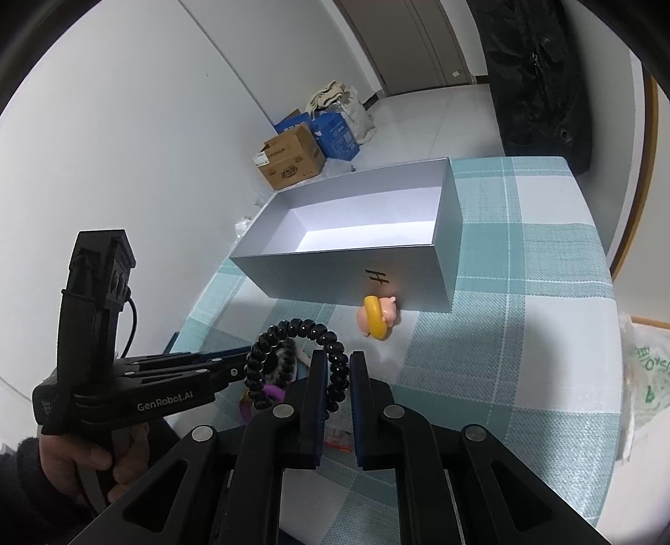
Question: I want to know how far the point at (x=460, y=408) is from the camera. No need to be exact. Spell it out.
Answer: Twelve centimetres

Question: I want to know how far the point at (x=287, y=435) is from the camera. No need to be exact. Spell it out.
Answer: Seven centimetres

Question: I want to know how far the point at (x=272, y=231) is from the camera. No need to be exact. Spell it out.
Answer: Twenty-seven centimetres

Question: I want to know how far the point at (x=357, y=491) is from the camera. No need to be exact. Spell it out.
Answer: Eleven centimetres

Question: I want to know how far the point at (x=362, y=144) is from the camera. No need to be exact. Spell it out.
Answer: One hundred forty-nine centimetres

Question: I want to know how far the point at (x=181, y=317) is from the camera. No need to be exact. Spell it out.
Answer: Ninety-nine centimetres

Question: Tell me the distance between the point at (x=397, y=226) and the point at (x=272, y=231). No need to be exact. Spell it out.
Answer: Thirteen centimetres

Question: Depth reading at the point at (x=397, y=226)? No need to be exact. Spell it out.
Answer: Twenty-four centimetres

